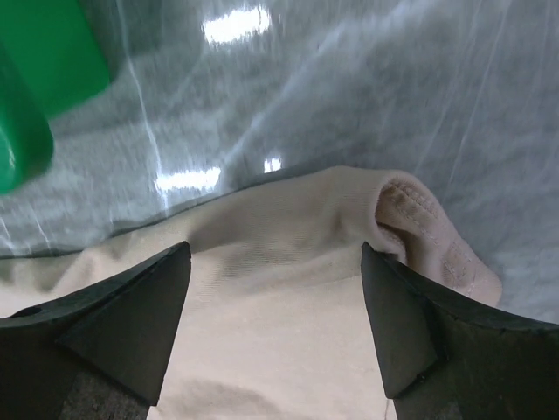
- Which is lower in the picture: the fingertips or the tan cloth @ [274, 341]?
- the tan cloth @ [274, 341]
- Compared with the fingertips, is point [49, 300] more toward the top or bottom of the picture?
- bottom
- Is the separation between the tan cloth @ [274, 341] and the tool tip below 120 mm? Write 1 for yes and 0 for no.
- 1
